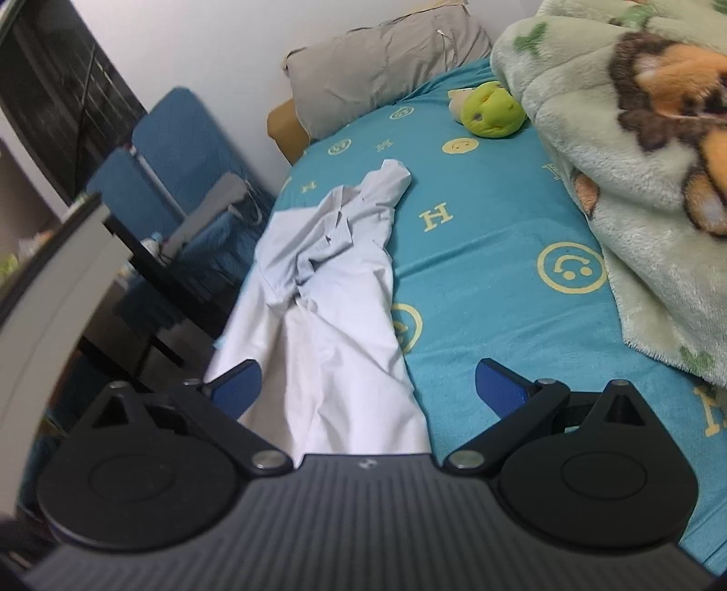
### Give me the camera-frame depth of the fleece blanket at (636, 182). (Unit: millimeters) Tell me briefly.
I'd say 156 millimetres.

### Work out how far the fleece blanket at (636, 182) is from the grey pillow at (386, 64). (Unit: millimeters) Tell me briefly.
About 958 millimetres, straight-line.

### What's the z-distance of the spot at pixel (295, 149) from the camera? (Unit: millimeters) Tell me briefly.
Around 1134 millimetres.

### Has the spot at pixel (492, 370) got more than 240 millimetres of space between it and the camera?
no

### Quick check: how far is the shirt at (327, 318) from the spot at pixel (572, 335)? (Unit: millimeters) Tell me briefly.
roughly 252 millimetres

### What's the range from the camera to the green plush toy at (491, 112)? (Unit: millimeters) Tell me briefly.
I'd say 522 millimetres.

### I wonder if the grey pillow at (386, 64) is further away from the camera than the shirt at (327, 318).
yes

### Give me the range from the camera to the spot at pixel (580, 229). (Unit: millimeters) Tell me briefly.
About 320 millimetres from the camera.

